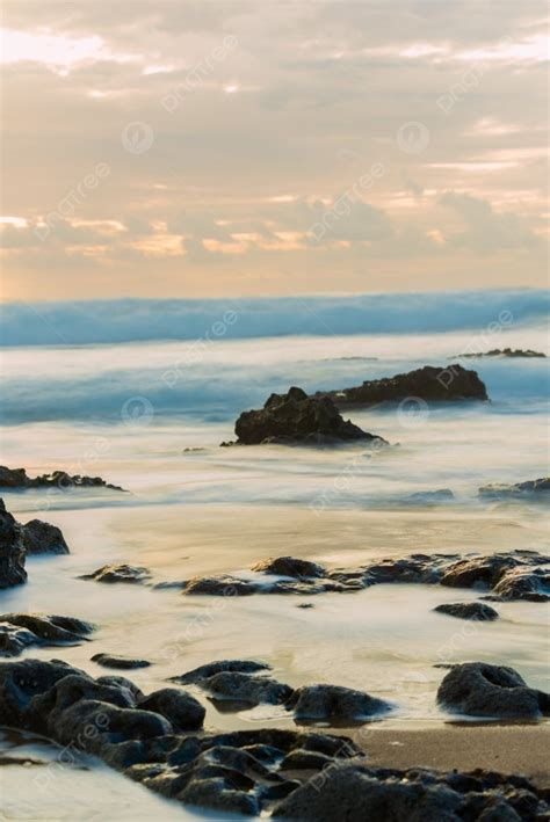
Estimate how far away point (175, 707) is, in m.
6.15
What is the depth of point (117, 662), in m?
7.38
